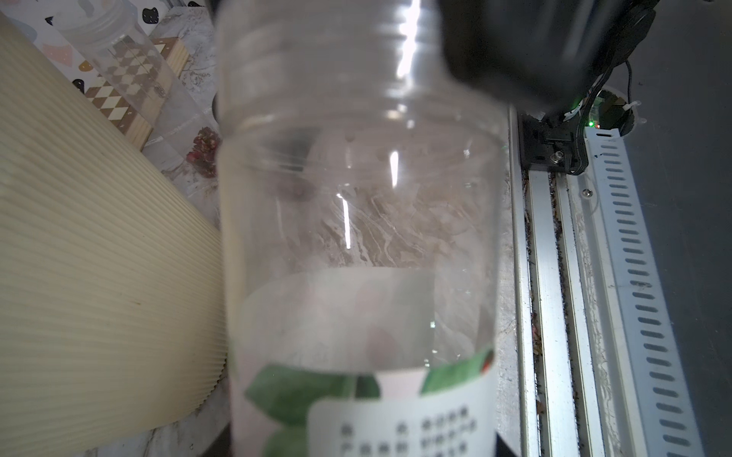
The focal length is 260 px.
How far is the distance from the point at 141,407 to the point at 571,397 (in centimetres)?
32.3

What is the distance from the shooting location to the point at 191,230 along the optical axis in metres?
0.222

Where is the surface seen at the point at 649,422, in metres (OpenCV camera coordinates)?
(0.238, 0.143, 0.212)

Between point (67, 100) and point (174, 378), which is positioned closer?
point (67, 100)

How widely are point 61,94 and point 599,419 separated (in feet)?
1.398

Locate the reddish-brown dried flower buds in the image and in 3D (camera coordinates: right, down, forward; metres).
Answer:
(204, 144), at (-0.197, -0.110, 0.321)

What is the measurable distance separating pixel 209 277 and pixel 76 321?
0.386 ft

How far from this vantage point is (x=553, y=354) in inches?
9.47

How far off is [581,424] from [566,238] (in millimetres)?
166

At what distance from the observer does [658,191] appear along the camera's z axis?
0.966 ft

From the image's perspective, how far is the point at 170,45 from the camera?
0.455 m

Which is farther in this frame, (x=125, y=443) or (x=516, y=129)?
(x=516, y=129)

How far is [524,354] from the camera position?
0.242m

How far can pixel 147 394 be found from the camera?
0.488 ft

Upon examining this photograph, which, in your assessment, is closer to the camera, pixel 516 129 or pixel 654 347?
pixel 654 347

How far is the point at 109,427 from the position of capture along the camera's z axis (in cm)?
12.8

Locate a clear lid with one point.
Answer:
(85, 17)

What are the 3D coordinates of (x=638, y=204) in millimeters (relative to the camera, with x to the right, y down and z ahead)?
(314, -35, 291)

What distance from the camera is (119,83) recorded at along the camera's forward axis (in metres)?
0.241
